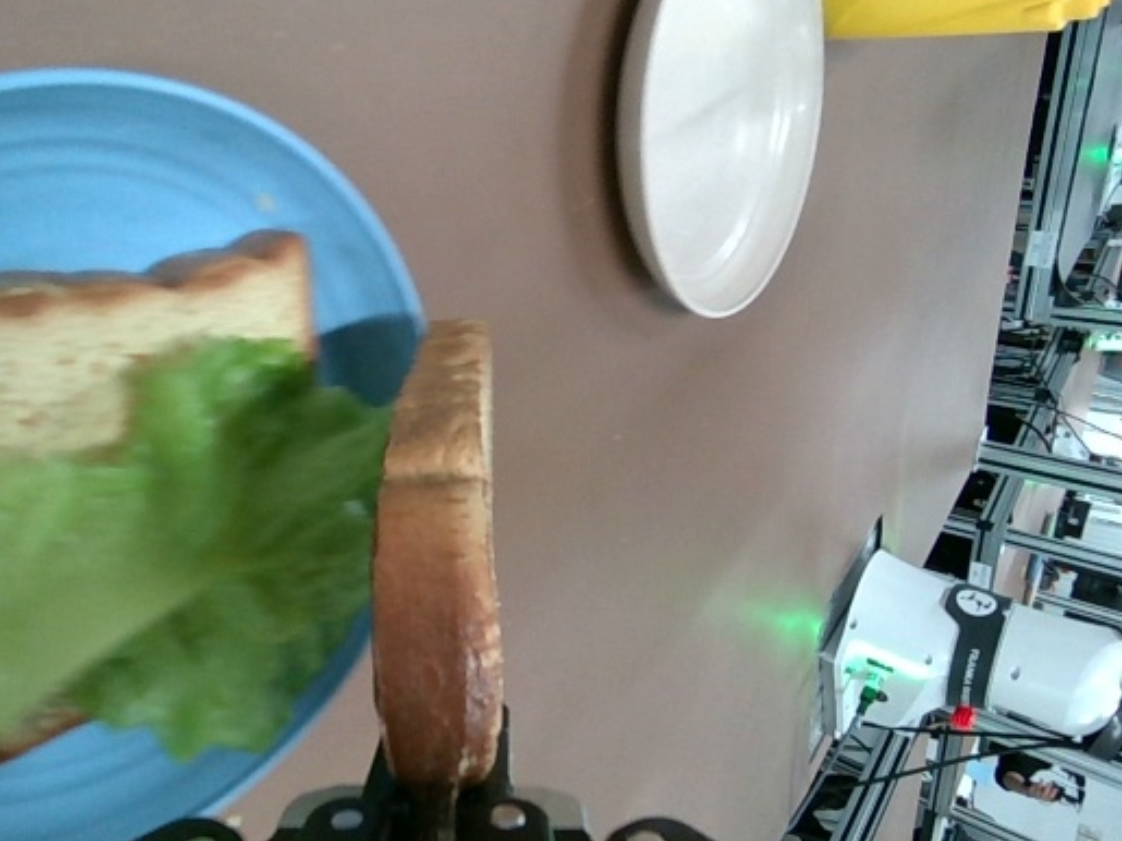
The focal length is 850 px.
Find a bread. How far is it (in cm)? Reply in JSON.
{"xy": [436, 639], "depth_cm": 12.0}
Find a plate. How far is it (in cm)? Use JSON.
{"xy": [25, 171], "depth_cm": 19.3}
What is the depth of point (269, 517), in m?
0.221
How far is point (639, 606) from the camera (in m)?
0.522
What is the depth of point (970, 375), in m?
1.301
